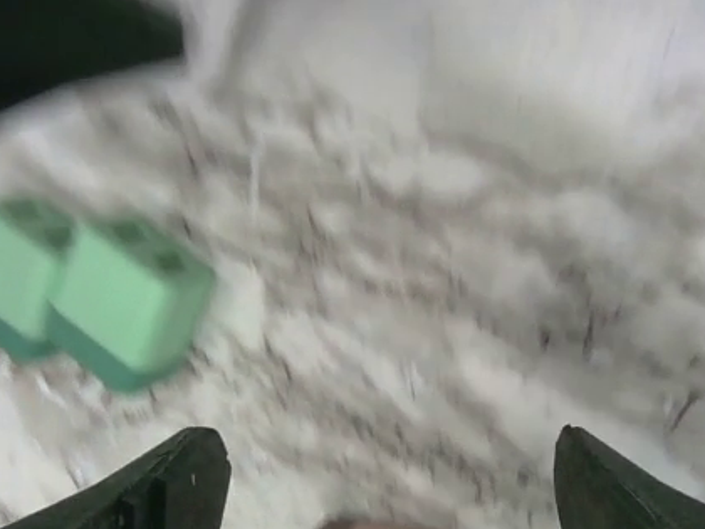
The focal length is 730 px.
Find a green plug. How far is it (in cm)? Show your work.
Location: (138, 284)
Endpoints: (99, 377), (156, 230)
Size in the image = sqrt((156 - 99)**2 + (377 - 230)**2) = 158 px
Physical size ~ 5.1 cm
Depth = focal length * physical size / size in the image = 730 * 5.1 / 158 = 23.6 cm
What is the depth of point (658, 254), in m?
0.18
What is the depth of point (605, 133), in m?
0.18
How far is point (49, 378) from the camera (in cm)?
28.3
